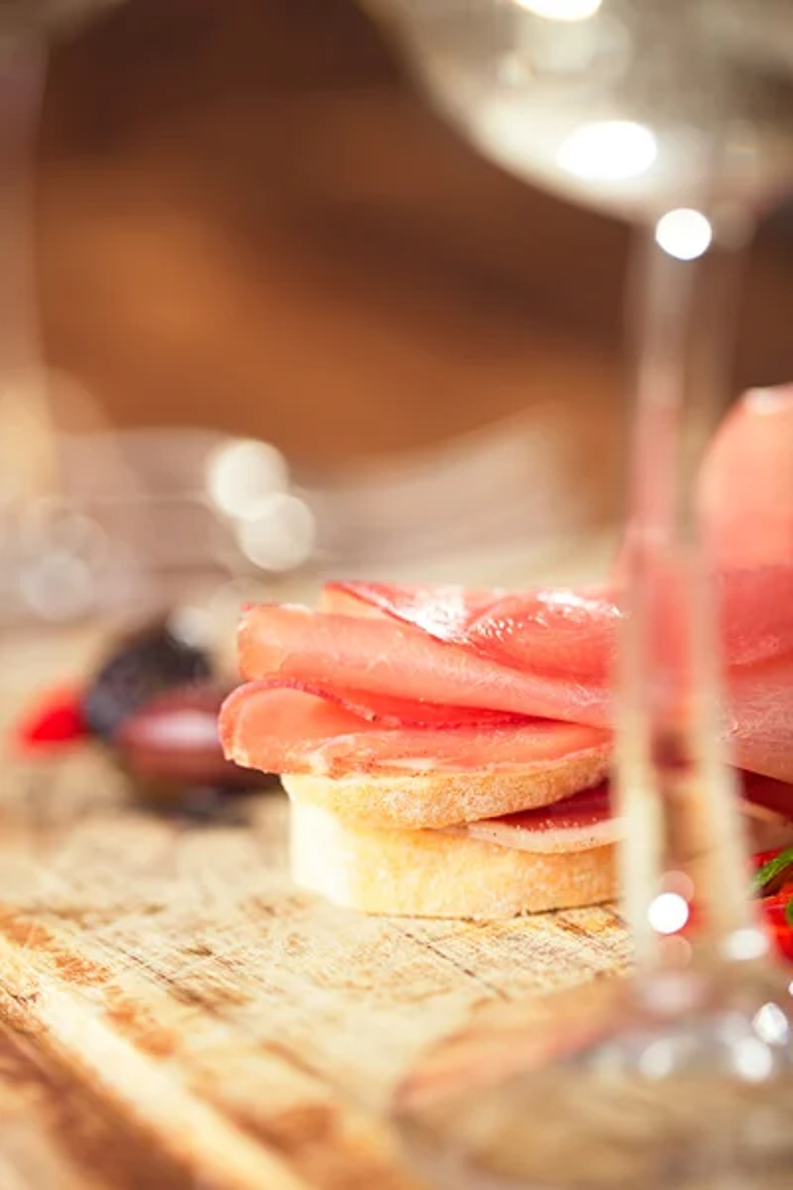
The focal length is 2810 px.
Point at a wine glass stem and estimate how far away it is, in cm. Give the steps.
Pixel: (677, 637)
Edge pixels: (653, 238), (682, 958)
Span in pixels = √((682 − 653)² + (958 − 238)²) = 721 px
True span ≈ 9.3 cm
Depth = focal length × true span / span in pixels = 2810 × 9.3 / 721 = 36.2 cm
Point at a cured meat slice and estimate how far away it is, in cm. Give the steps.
Pixel: (379, 746)
Edge pixels: (221, 726), (605, 754)
Span in pixels = √((605 − 221)² + (754 − 726)²) = 385 px
True span ≈ 6.0 cm
Depth = focal length × true span / span in pixels = 2810 × 6.0 / 385 = 43.8 cm
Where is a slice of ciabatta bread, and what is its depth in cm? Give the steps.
Pixel: (449, 792)
Edge pixels: (290, 796), (607, 772)
Span in pixels = √((607 − 290)² + (796 − 772)²) = 318 px
True span ≈ 4.9 cm
Depth = focal length × true span / span in pixels = 2810 × 4.9 / 318 = 43.3 cm
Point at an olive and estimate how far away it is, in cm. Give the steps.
Pixel: (181, 742)
Edge pixels: (125, 718), (270, 780)
Span in pixels = √((270 − 125)² + (780 − 718)²) = 158 px
True span ≈ 3.0 cm
Depth = focal length × true span / span in pixels = 2810 × 3.0 / 158 = 53.4 cm
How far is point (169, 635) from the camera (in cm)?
56.5
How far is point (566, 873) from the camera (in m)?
0.441
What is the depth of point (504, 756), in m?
0.434
